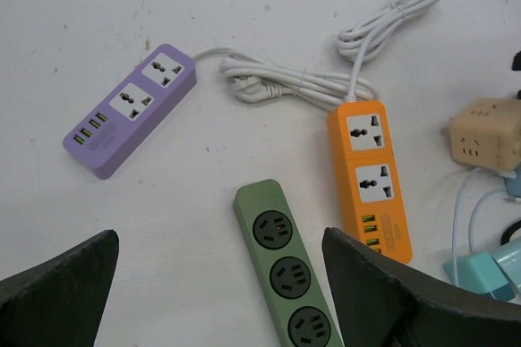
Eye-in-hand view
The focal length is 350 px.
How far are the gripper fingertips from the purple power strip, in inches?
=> 9 inches
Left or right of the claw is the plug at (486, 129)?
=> right
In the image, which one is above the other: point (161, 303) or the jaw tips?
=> the jaw tips
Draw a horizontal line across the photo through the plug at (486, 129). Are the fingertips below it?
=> yes
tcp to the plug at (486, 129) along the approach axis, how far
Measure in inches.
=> 7 inches
